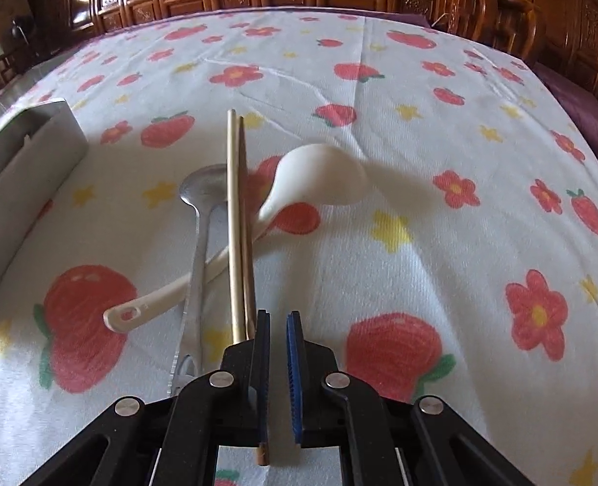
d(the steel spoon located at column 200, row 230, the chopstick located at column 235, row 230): 1.1 in.
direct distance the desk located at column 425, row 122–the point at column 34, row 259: 13.0 in.
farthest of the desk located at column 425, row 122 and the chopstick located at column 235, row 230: The desk.
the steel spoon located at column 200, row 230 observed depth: 6.5 in.
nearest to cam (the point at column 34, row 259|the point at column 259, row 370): The point at column 259, row 370.
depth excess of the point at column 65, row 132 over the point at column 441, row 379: 2.7 in.
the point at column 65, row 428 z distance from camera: 3.9 in.
